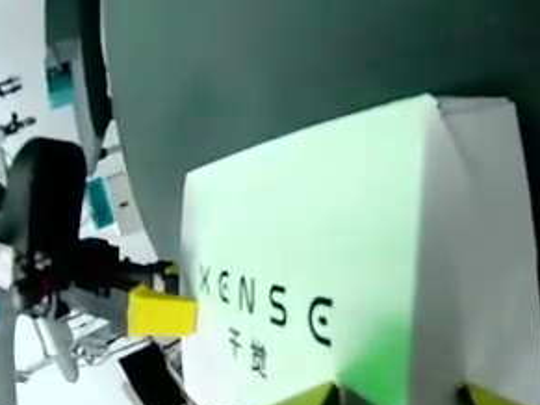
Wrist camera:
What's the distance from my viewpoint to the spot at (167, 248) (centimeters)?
approx. 61 cm
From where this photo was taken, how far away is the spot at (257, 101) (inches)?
approx. 9 in
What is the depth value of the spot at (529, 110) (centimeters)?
approx. 10 cm
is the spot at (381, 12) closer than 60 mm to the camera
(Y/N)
N
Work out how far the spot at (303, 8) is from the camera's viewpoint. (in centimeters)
approx. 18 cm
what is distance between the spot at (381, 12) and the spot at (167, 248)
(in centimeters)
approx. 53 cm
